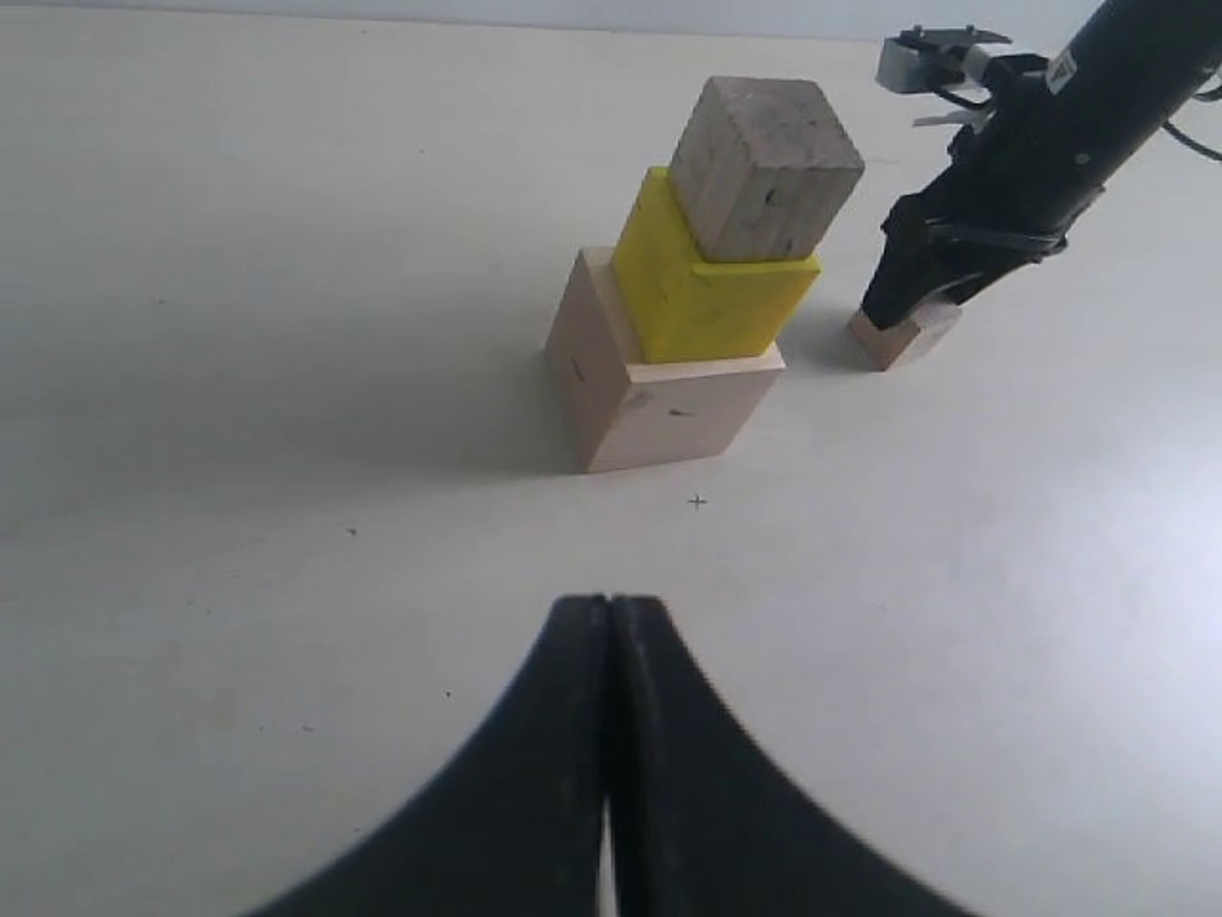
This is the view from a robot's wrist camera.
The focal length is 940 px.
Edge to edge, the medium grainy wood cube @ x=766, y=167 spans 77 mm.
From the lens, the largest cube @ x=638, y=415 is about 428 mm away.
